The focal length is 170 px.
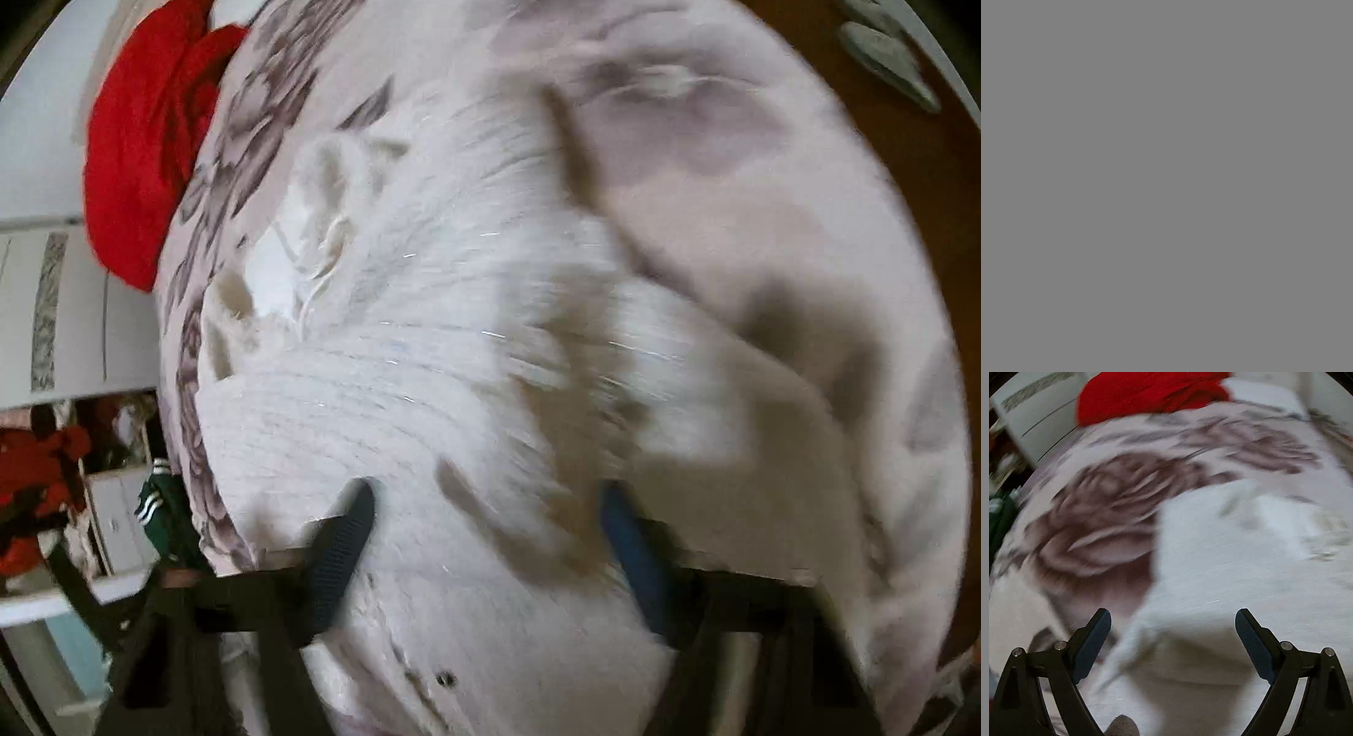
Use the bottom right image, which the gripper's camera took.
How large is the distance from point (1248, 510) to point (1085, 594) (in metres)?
0.310

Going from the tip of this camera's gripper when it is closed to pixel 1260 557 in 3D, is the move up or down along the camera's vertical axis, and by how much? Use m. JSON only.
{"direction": "up", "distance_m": 0.038}

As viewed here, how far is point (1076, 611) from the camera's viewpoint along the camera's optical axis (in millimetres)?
238

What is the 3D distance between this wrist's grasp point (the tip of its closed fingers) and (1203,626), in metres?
0.092

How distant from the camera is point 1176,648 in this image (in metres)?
0.188

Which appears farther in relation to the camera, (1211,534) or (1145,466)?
(1145,466)

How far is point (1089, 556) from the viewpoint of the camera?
0.932ft

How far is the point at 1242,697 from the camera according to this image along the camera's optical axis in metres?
0.142

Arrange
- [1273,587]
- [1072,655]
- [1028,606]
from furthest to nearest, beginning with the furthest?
[1028,606] → [1273,587] → [1072,655]

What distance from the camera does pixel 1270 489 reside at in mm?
310

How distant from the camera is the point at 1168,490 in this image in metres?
0.335

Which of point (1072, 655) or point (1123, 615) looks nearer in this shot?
point (1072, 655)

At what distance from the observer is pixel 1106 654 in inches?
7.63

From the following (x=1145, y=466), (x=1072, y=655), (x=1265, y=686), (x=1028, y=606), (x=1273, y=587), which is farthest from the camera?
(x=1145, y=466)

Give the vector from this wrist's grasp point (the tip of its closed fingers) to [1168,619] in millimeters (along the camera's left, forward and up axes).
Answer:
(2, 77, -41)

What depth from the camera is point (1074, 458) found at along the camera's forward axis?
19.72 inches

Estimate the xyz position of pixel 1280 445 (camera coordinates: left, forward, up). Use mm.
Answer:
(-357, 399, 363)

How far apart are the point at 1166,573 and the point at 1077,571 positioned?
162 mm

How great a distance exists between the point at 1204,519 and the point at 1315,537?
20.3 centimetres

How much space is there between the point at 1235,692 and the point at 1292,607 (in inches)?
5.30

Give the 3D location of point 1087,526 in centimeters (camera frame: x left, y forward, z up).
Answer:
(16.9, 31.7, 5.8)

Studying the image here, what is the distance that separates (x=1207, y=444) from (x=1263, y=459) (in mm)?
161

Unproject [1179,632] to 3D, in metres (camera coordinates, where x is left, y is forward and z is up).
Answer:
(-0.010, 0.197, -0.097)

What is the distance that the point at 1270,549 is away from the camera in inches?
9.01

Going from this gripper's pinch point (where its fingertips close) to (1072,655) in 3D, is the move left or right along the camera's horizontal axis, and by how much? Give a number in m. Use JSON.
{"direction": "left", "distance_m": 0.047}

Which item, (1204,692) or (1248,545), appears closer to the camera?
(1204,692)

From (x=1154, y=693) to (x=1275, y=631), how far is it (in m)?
0.172
